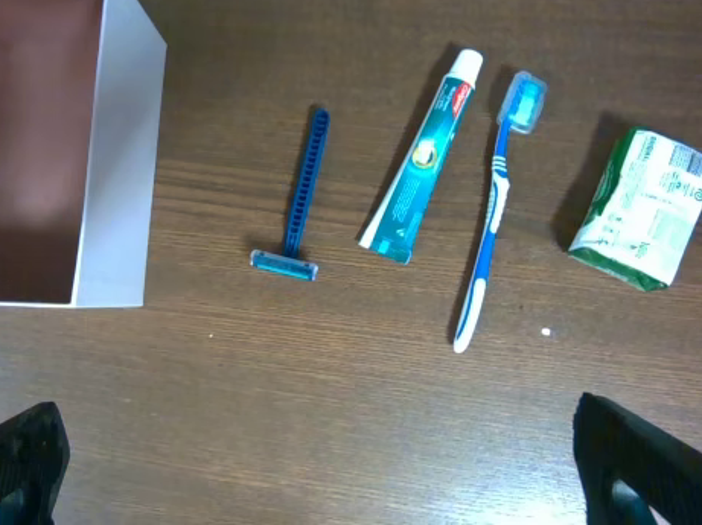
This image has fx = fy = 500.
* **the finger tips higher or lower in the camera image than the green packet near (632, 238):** lower
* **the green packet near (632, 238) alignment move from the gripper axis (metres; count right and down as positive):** (0.197, 0.044)
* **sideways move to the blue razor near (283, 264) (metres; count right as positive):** -0.013
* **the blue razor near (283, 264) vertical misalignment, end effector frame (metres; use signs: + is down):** 0.071
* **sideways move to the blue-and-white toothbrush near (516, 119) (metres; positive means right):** 0.140
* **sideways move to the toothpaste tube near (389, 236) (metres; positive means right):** 0.055
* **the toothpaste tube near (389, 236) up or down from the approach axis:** down
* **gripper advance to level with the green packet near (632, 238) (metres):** 0.200
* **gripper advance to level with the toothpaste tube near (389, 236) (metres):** 0.227
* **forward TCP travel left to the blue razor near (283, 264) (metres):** 0.217
